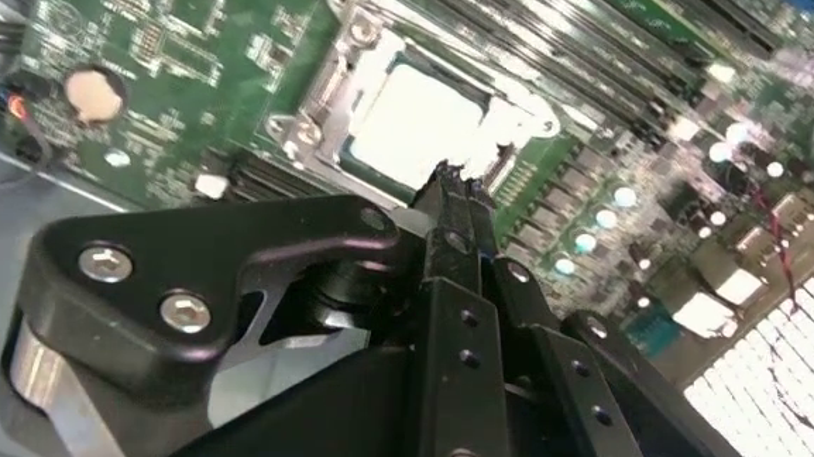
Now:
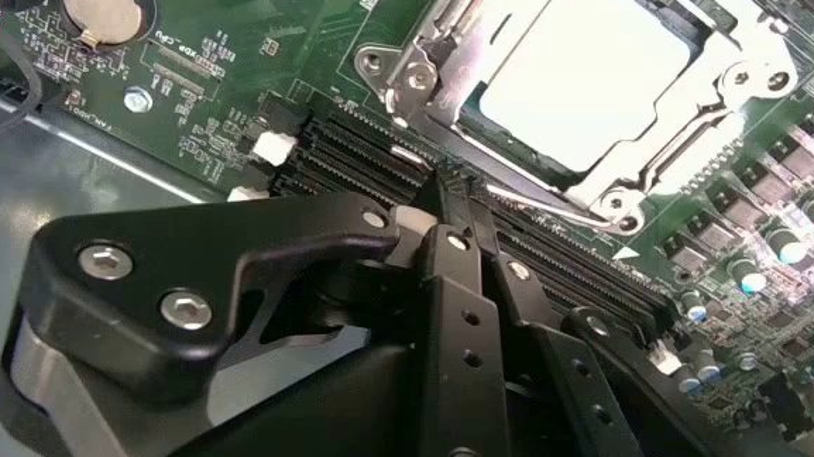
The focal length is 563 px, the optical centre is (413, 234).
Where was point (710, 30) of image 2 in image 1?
[491, 95]
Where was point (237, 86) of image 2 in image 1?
[186, 145]
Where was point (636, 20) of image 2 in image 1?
[443, 92]
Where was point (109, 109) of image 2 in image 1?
[96, 165]
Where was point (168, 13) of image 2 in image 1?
[137, 99]
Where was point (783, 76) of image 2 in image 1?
[551, 123]
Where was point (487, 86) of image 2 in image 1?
[354, 138]
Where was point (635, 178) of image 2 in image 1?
hidden
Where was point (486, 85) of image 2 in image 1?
[353, 137]
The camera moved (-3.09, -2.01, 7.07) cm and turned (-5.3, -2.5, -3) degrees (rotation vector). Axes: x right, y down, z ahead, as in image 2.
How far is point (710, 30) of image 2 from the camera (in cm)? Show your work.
Match in image 1: (491, 95)
Lens distortion: small
Corrected for the turn = (491, 95) rotated by (5.3, 2.5, 3) degrees = (528, 42)
Disparity in x = 528 - 710 = -182 px
Pixels from centre = 528 - 413 = 115 px
Depth = (focal length × move right - pixels from centre × move ahead) / disparity = (563 × (-3.09) - 115 × 7.07) / (-182) = (-1739.67 - 813.05) / (-182) = -2552.72 / (-182) = 14.0 cm
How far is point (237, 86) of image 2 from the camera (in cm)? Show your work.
Match in image 1: (186, 145)
Lens distortion: small
Corrected for the turn = (186, 145) rotated by (5.3, 2.5, 3) degrees = (216, 81)
Disparity in x = 216 - 237 = -21 px
Pixels from centre = 216 - 413 = -197 px
Depth = (focal length × move right - pixels from centre × move ahead) / disparity = (563 × (-3.09) - (-197) × 7.07) / (-21) = (-1739.67 - (-1392.79)) / (-21) = -346.88 / (-21) = 16.5 cm
